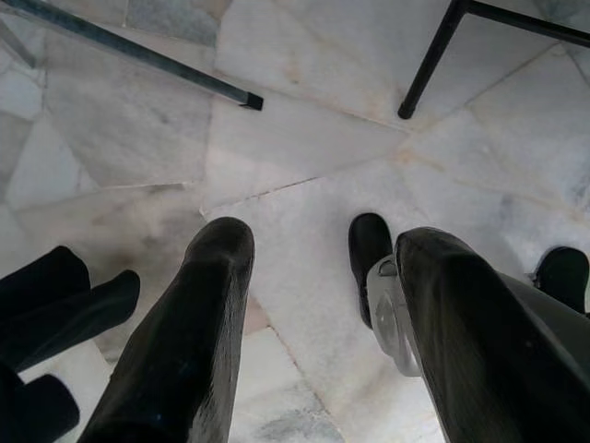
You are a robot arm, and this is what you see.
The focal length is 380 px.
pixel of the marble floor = [304, 138]
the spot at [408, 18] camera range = 607 mm
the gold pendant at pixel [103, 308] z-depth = Not in frame
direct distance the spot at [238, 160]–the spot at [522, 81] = 483 mm
